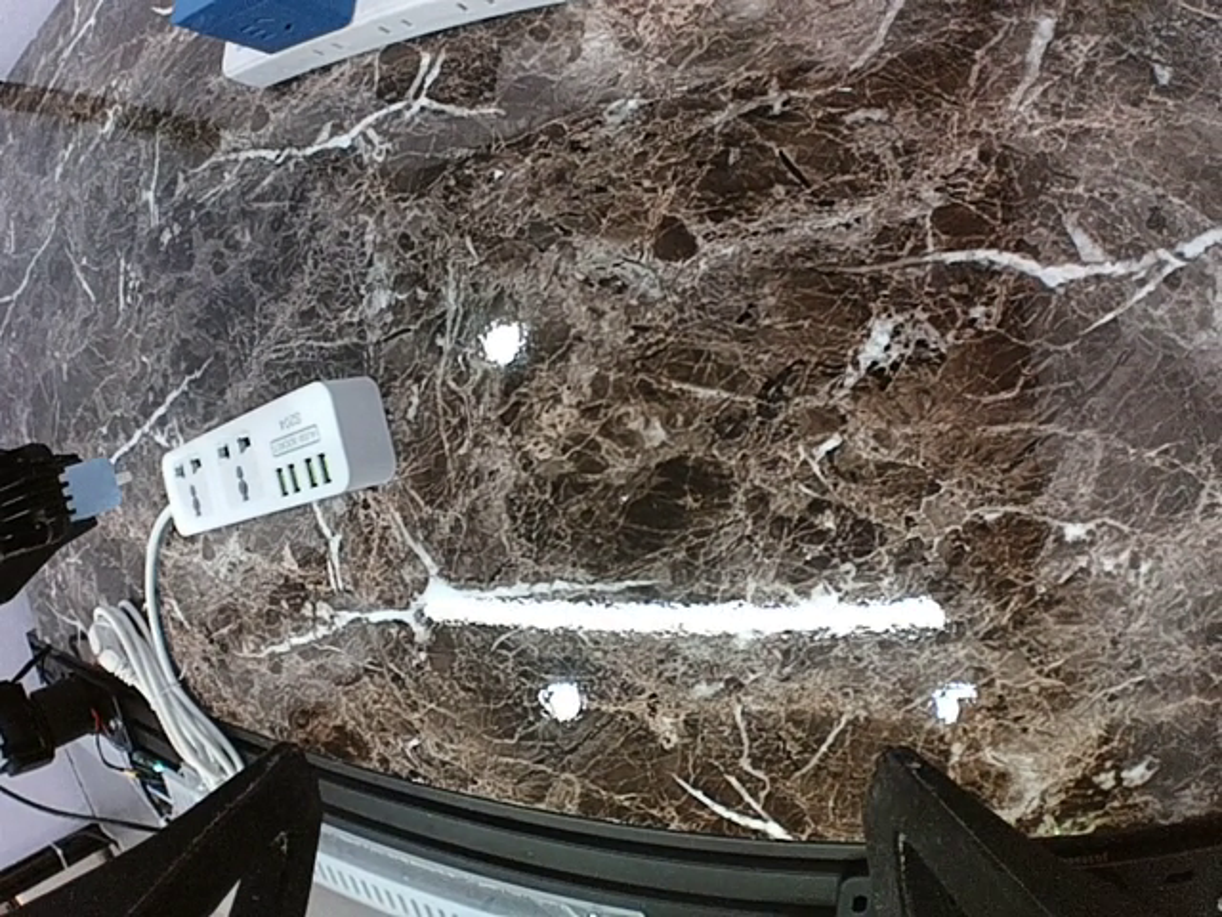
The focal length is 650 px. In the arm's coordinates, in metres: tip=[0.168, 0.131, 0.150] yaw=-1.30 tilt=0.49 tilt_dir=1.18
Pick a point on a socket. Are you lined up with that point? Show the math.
Socket: at (316, 444)
Where the gripper would land: (754, 547)
Gap right in the image: about -0.176 m
Gap up in the image: about 0.033 m
Image right, in the arm's axes = (cos(yaw), sin(yaw)) = (cos(-1.30), sin(-1.30)) = (0.267, -0.964)
Image up, in the arm's axes = (-sin(yaw), cos(yaw)) = (0.964, 0.267)
Move = gap right * image right + gap up * image up = -0.176 * (0.267, -0.964) + 0.033 * (0.964, 0.267) = (-0.015, 0.178) m
Goal = tip + move = (0.168, 0.131) + (-0.015, 0.178) = (0.153, 0.309) m
Distance to move = sqrt((-0.015)^2 + 0.178^2) = 0.179 m
Lined up (within 0.02 m)? 0.179 >= 0.02, so no
